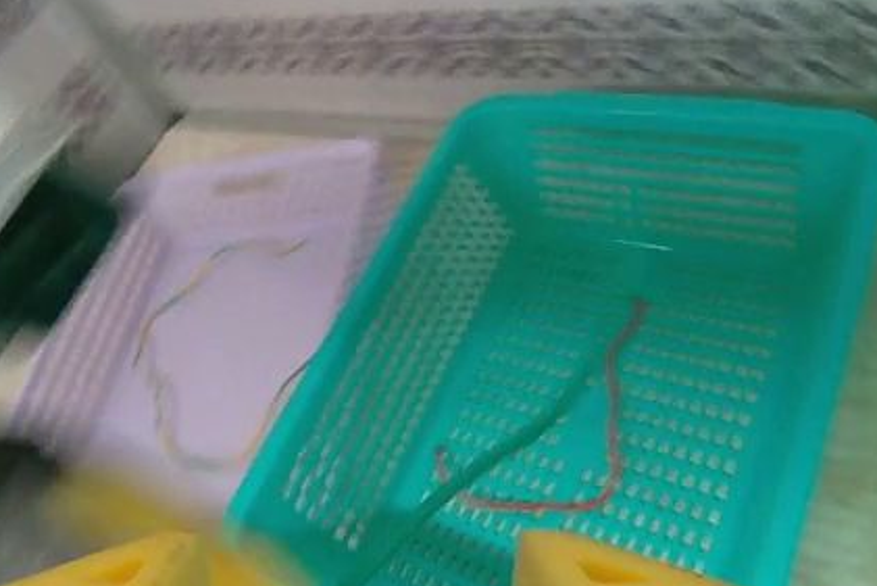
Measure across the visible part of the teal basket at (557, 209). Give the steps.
Actual span ≈ 26.5 cm
Edges: (380, 251), (806, 498)
Apparent span = √((806 − 380)² + (498 − 251)²) = 492 px
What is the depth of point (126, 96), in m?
0.930
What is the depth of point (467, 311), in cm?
56.5
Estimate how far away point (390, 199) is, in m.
0.687
